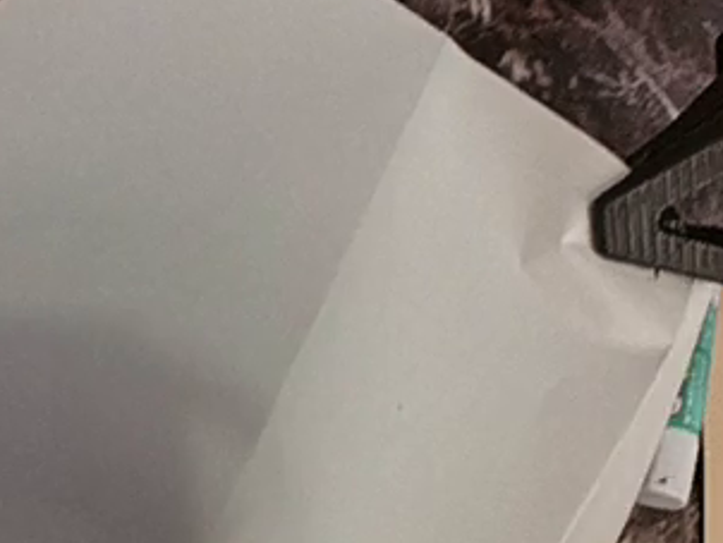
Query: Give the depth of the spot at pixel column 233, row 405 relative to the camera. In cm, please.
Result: About 16.7 centimeters
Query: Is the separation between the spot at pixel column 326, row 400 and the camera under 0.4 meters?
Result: Yes
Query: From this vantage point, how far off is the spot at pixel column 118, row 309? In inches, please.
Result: About 6.0 inches
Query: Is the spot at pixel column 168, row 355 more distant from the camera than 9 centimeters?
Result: Yes
